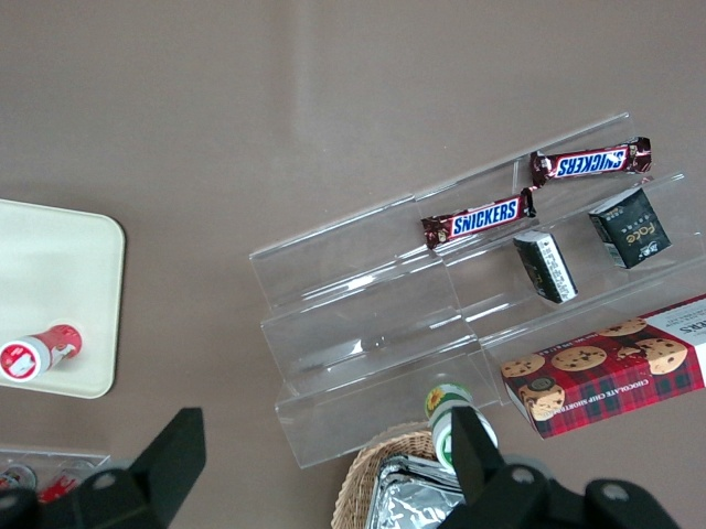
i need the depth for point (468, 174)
The z-distance from the camera to point (468, 174) is 57.0 cm.
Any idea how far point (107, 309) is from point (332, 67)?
The direct distance between point (107, 309) and point (332, 67) works out to 43.7 cm.
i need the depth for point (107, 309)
The camera sees point (107, 309) at a depth of 59.3 cm.
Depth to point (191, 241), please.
From the viewpoint of this photo, point (191, 241) is 58.4 cm away.
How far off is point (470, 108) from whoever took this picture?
The camera sees point (470, 108) at a depth of 56.3 cm.
